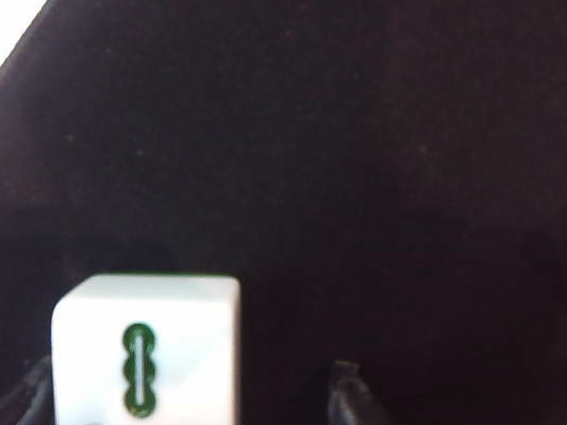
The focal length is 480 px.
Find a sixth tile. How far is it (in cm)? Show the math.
Location: (146, 362)
Edge pixels: (53, 359), (239, 359)
Size in pixels = 239 - 53 = 186 px
True size: about 3.4 cm
Distance = focal length * true size / size in pixels = 480 * 3.4 / 186 = 8.8 cm
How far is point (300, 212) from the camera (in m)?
0.10
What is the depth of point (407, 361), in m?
0.10
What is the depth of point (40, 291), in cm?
10.8
